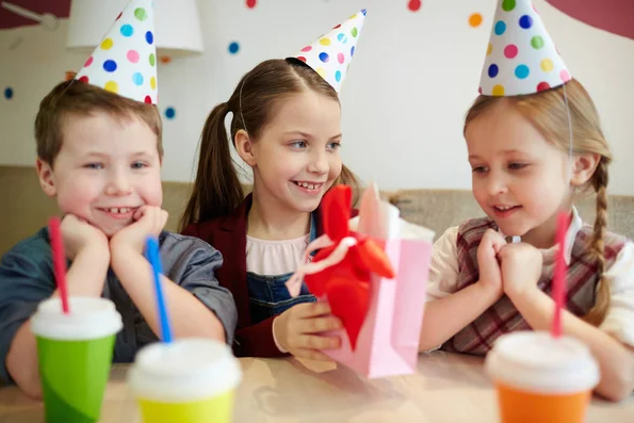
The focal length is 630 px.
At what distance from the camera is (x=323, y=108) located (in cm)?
138

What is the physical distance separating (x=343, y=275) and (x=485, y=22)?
1.80m

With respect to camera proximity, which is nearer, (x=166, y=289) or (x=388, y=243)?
(x=388, y=243)

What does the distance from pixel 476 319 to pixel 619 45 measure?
1657 millimetres

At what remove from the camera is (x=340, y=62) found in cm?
147

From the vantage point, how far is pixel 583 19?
2296 mm

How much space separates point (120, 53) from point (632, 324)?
0.88 meters

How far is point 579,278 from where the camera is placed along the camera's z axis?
1.02 m

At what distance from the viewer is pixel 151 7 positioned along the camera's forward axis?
1085 mm

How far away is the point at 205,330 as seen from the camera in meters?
0.94

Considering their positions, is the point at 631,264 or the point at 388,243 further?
the point at 631,264

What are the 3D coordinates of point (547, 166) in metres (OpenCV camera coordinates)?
(0.37, -0.07, 1.01)

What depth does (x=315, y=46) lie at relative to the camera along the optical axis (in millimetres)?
1456

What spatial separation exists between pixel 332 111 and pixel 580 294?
25.6 inches

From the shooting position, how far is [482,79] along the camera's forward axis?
1056 millimetres

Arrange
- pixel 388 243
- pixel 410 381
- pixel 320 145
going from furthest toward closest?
1. pixel 320 145
2. pixel 410 381
3. pixel 388 243

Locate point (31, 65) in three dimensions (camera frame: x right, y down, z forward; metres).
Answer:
(-1.10, -0.56, 2.43)

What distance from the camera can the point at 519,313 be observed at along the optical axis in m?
1.05

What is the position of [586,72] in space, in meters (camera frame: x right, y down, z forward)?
(1.00, -0.51, 2.33)

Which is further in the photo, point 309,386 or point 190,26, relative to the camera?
point 190,26

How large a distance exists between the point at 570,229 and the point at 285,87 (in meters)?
0.68

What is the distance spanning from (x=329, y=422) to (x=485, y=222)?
54cm

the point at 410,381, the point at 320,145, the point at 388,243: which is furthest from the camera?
the point at 320,145
